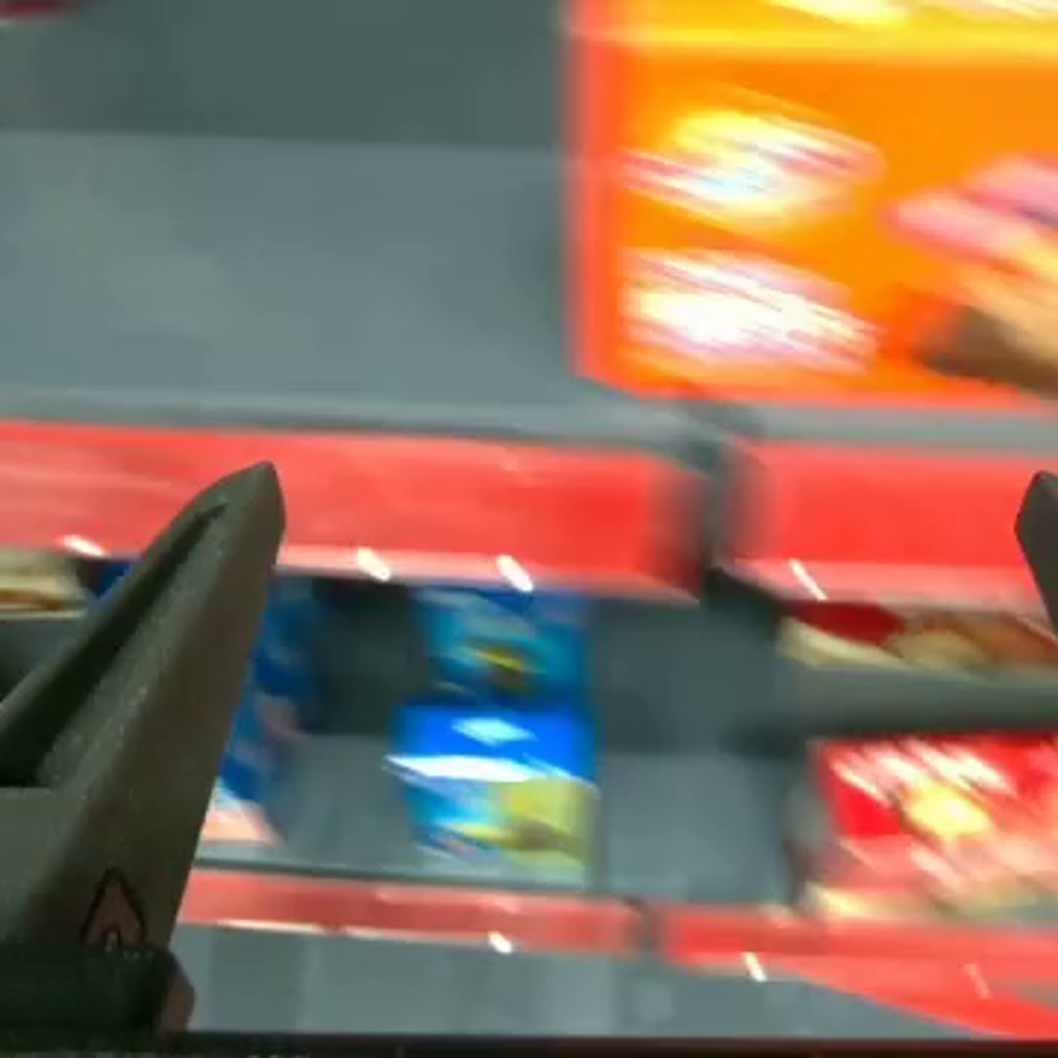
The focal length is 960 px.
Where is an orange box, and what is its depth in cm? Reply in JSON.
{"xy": [983, 204], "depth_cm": 23.9}
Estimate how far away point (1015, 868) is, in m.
0.558
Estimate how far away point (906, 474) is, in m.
0.281
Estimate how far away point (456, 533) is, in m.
0.302
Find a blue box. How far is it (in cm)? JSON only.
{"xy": [492, 765], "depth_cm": 53.2}
